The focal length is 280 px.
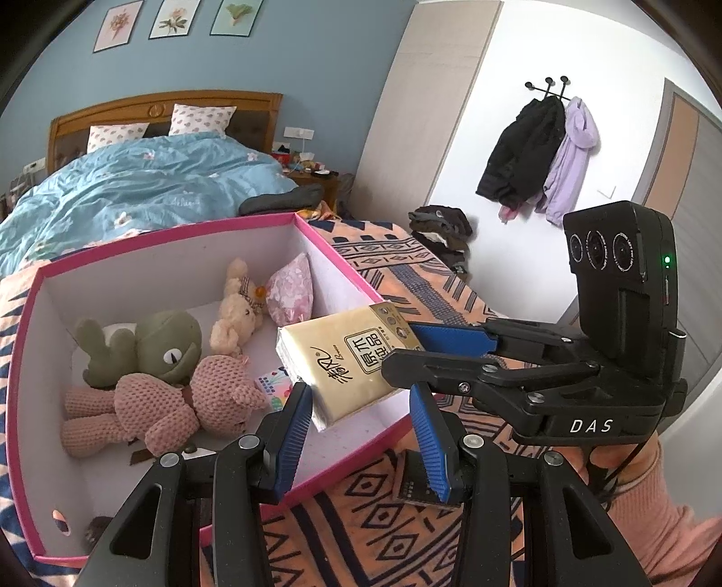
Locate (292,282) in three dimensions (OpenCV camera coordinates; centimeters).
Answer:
(-7.0, -3.6, 26.8)

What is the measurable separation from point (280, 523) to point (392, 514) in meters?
0.092

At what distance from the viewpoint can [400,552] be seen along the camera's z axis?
0.165 meters

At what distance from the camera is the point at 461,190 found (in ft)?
5.045

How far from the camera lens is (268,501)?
0.064 metres

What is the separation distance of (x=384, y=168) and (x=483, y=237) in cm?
103.1

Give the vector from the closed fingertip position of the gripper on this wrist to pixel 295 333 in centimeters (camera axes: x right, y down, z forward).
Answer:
(-3.2, -2.8, 0.0)

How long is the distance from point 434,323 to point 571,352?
0.086 m

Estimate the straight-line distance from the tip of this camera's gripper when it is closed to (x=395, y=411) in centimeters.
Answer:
11.5

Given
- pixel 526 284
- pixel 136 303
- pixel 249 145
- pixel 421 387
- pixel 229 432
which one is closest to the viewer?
pixel 421 387

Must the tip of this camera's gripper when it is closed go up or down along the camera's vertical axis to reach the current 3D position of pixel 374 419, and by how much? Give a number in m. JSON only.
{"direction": "down", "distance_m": 0.059}

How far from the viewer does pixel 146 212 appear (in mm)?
531

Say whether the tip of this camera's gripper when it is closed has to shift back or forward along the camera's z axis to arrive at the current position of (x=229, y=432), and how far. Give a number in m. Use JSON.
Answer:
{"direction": "forward", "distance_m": 0.045}

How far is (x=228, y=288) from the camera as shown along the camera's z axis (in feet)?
0.823

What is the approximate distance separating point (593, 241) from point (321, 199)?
756 millimetres

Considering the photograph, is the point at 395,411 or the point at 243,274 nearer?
the point at 395,411

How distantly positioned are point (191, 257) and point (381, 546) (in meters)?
0.309

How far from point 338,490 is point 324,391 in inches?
5.19

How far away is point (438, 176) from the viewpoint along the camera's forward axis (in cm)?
164.0

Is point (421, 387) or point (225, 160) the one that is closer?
point (421, 387)

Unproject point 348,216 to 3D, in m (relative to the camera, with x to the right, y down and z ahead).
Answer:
(-0.138, -0.950, 2.475)

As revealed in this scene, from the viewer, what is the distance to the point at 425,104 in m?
1.516

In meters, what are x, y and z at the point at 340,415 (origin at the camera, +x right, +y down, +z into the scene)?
(-0.010, 0.042, 0.116)

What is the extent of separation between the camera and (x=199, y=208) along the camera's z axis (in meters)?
0.670

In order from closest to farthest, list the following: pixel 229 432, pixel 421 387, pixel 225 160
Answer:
1. pixel 421 387
2. pixel 229 432
3. pixel 225 160

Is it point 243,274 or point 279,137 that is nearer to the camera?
point 243,274

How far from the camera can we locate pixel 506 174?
109.8cm
